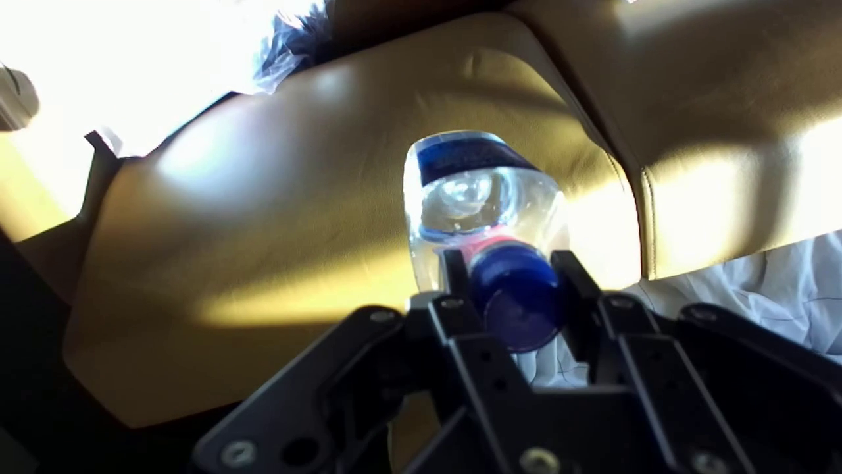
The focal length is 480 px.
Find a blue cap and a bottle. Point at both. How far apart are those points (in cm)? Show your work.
Blue cap: at (513, 275), depth: about 14.6 cm
Bottle: at (483, 203), depth: about 17.9 cm
Difference in the image plane: about 2.5 cm
Depth difference = 17.9 - 14.6 = 3.3 cm
Straight-line distance = sqrt(difference in the image plane^2 + depth difference^2) = sqrt(2.5^2 + 3.3^2) = 4.1 cm
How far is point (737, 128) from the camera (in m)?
0.459
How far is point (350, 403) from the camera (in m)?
0.100
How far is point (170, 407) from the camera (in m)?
0.533
